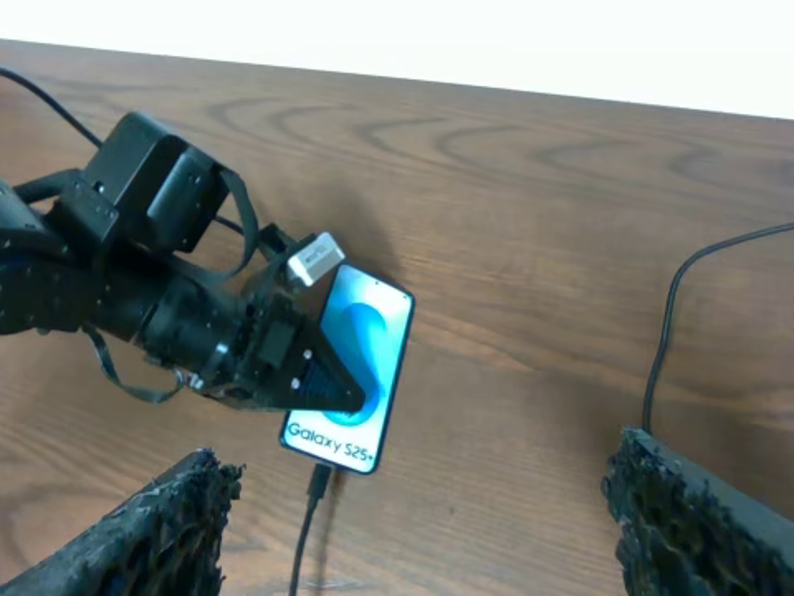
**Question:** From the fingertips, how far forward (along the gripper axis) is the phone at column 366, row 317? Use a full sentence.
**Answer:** Along where the gripper points, the separation between its tips and the phone at column 366, row 317 is 13.3 in.

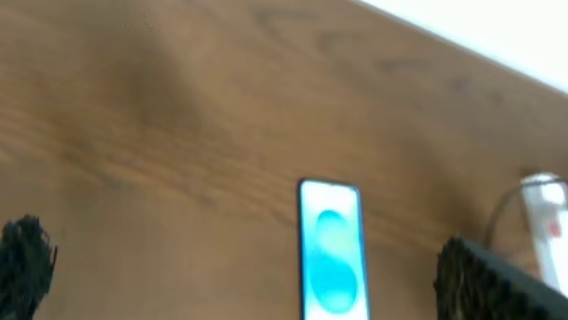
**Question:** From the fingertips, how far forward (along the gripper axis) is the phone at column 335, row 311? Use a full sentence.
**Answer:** Along where the gripper points, the separation between its tips and the phone at column 335, row 311 is 8.7 in.

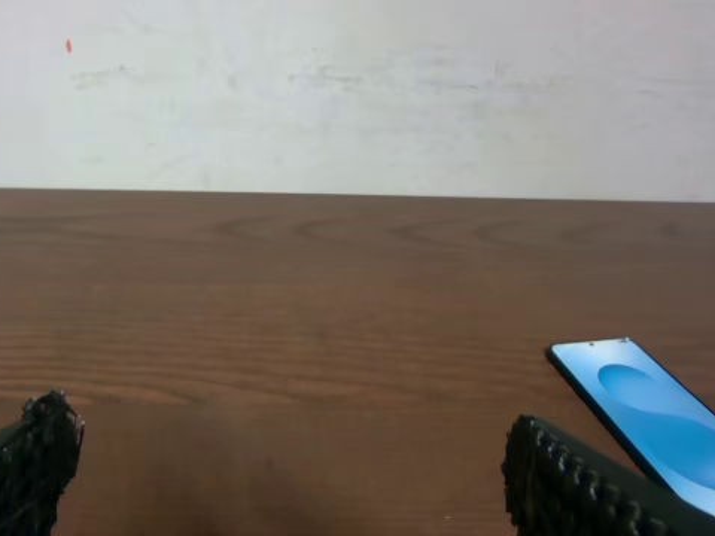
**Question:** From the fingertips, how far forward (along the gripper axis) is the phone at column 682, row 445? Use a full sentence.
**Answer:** Along where the gripper points, the separation between its tips and the phone at column 682, row 445 is 5.8 in.

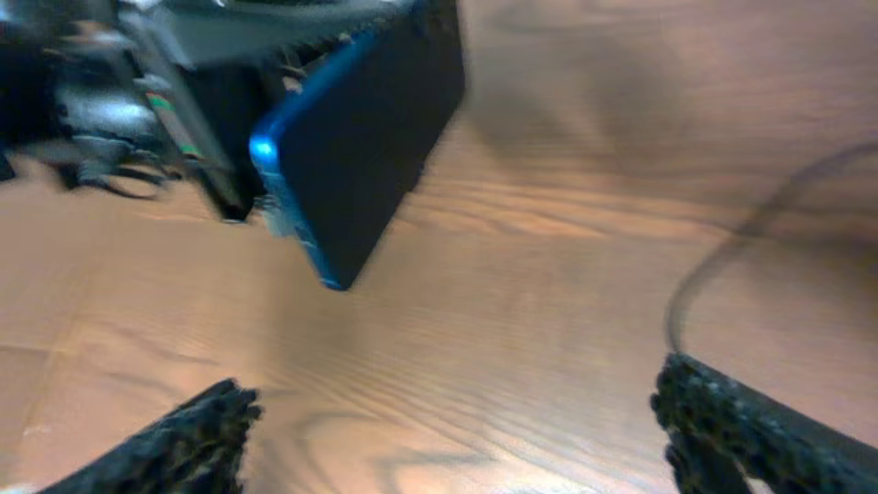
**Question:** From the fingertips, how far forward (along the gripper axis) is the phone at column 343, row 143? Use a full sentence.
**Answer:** Along where the gripper points, the separation between its tips and the phone at column 343, row 143 is 3.4 in.

